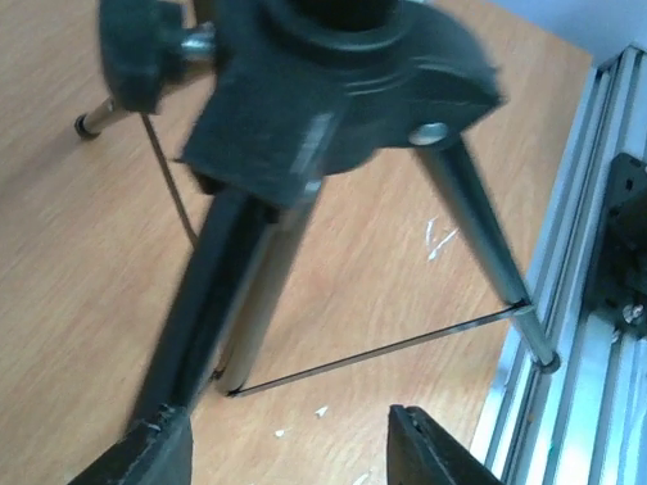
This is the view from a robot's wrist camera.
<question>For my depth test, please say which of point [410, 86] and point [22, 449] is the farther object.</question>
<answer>It would be point [22, 449].</answer>
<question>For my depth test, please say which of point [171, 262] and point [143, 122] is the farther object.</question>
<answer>It would be point [143, 122].</answer>
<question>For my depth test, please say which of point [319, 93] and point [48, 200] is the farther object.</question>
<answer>It would be point [48, 200].</answer>
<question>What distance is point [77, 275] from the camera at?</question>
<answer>About 31.3 centimetres from the camera.</answer>
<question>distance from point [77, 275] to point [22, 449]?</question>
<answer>It's about 10.8 centimetres.</answer>
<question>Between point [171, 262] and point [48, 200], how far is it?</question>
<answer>Approximately 9.7 centimetres.</answer>
